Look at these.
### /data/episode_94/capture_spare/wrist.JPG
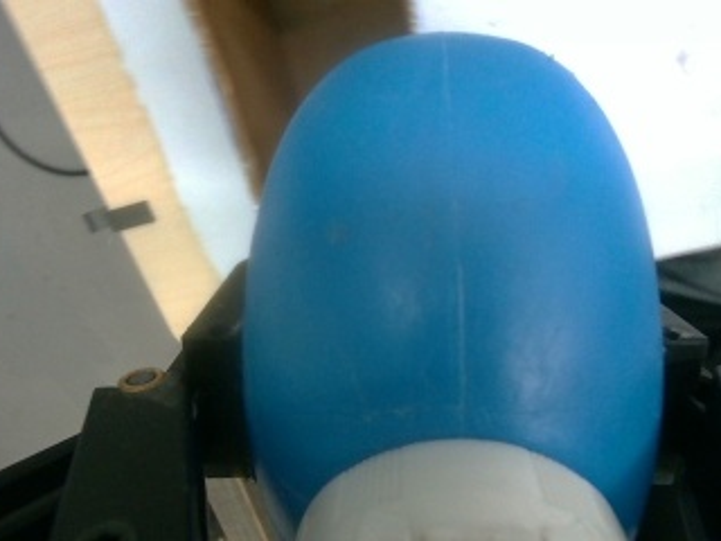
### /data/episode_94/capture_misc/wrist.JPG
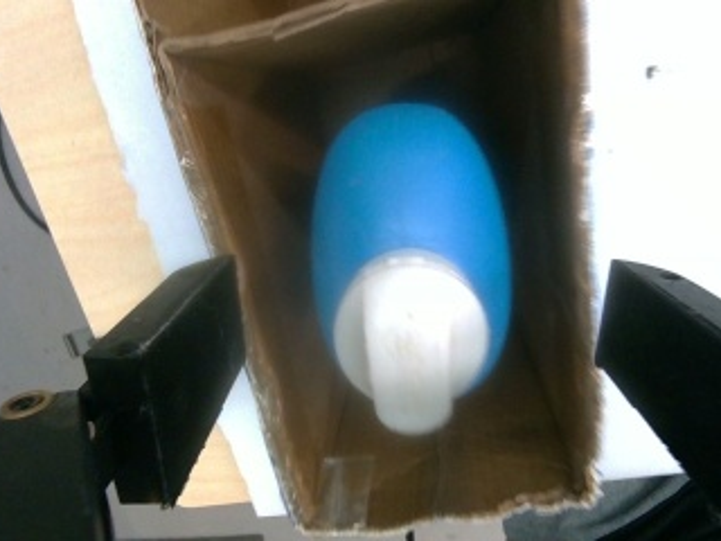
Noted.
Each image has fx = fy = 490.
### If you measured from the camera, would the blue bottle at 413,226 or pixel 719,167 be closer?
The blue bottle at 413,226

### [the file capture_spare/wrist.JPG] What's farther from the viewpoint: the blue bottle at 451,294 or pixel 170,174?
Pixel 170,174

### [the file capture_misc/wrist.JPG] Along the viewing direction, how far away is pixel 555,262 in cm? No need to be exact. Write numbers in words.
Fourteen centimetres

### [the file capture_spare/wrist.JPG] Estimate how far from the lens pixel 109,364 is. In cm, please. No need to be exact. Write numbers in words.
One hundred thirty-six centimetres

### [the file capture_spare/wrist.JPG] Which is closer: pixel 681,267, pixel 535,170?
Pixel 535,170

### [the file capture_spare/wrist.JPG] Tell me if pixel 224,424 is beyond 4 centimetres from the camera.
Yes

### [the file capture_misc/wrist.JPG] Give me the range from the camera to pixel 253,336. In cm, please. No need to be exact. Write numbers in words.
Fourteen centimetres

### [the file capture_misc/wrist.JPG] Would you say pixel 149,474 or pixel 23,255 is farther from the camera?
Pixel 23,255

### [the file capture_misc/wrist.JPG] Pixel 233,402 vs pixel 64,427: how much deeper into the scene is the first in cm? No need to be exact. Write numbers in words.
Twenty-eight centimetres

